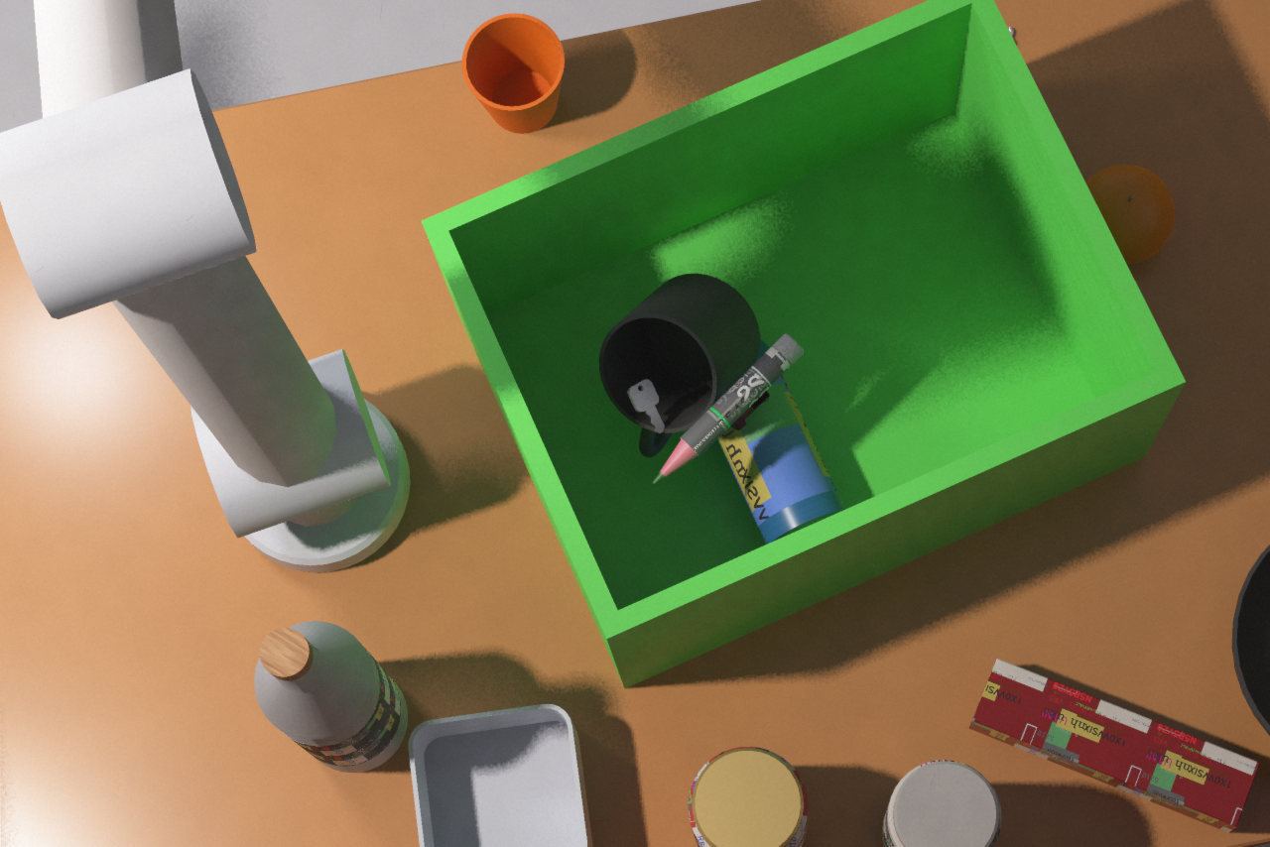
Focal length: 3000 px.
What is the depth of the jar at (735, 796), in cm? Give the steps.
True size ~ 7.6 cm
Edges: (689, 796), (807, 796)
Apparent size = 807 - 689 = 118 px
Distance from the camera = focal length * true size / apparent size = 3000 * 7.6 / 118 = 193.2 cm
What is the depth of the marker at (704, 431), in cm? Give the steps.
True size ~ 13.3 cm
Edges: (653, 482), (796, 342)
Apparent size = sqrt((796 - 653)**2 + (482 - 342)**2) = 200 px
Distance from the camera = focal length * true size / apparent size = 3000 * 13.3 / 200 = 199.5 cm
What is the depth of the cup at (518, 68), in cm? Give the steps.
True size ~ 8.1 cm
Edges: (483, 24), (554, 113)
Apparent size = sqrt((554 - 483)**2 + (113 - 24)**2) = 114 px
Distance from the camera = focal length * true size / apparent size = 3000 * 8.1 / 114 = 213.2 cm
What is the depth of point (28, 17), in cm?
291.5
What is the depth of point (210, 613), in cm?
211.6
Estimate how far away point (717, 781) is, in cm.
194.5
